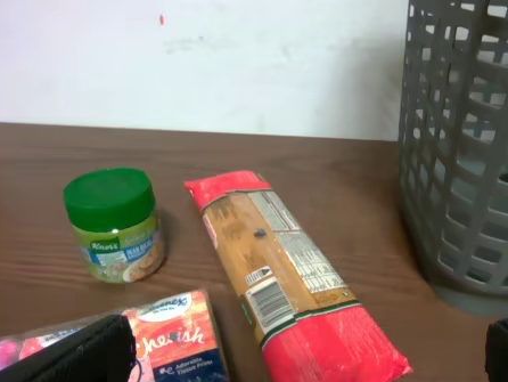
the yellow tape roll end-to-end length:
Can't see any yellow tape roll.
sensor-to-red pasta packet at (284, 284) distance:
290 millimeters.
pixel of the jar:
(114, 222)
